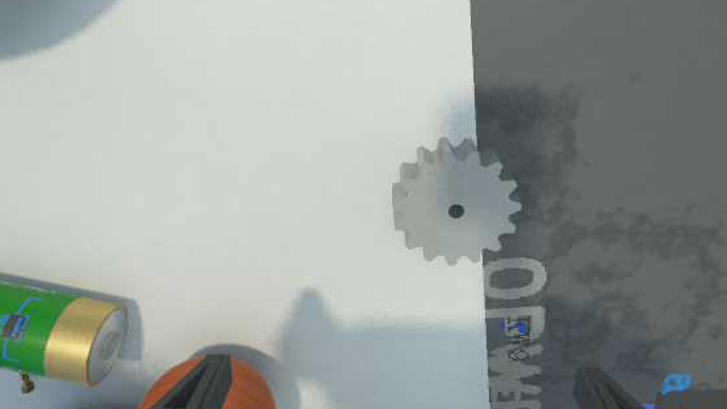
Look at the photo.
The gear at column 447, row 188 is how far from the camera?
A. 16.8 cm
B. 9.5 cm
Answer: A
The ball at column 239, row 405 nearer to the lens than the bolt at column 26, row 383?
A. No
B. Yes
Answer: B
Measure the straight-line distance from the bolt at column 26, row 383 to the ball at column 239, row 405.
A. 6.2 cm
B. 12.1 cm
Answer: B
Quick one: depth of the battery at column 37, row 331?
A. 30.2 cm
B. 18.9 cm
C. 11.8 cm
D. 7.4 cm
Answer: B
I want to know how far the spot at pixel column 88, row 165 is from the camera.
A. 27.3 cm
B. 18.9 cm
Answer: B
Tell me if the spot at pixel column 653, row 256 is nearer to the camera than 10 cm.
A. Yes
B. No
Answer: B
